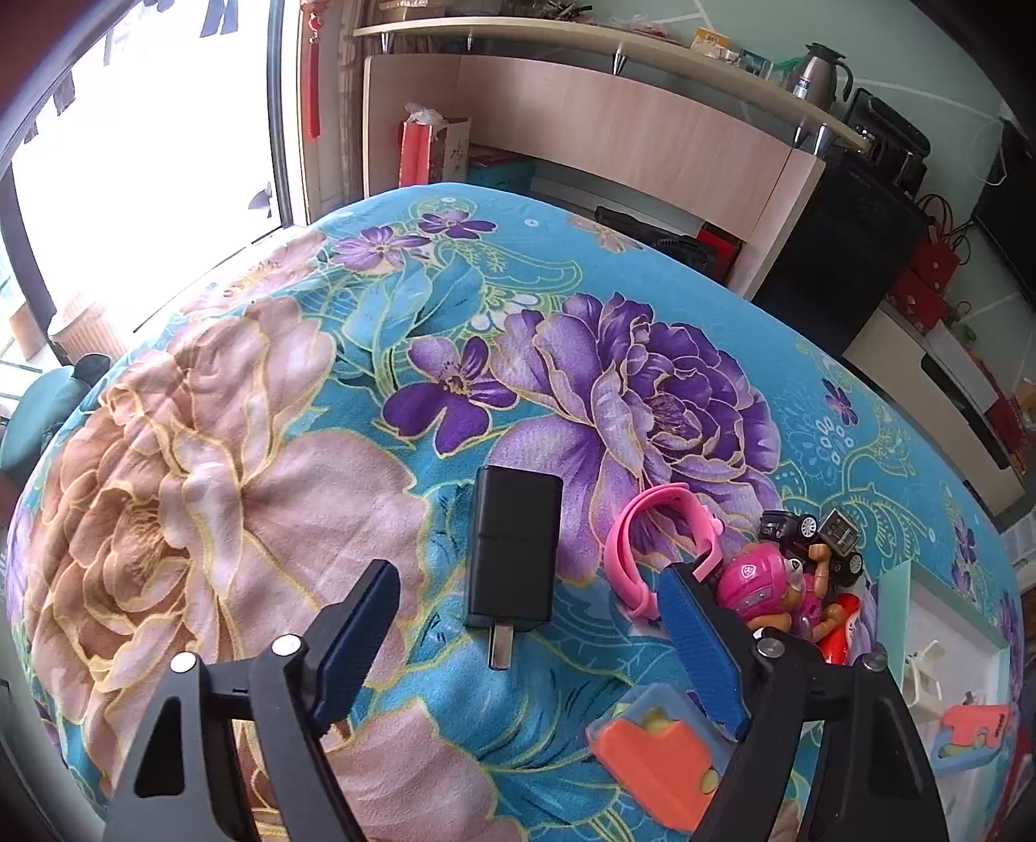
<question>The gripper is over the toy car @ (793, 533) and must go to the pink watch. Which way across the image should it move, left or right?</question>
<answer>left</answer>
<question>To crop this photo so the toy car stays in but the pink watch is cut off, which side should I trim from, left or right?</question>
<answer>left</answer>
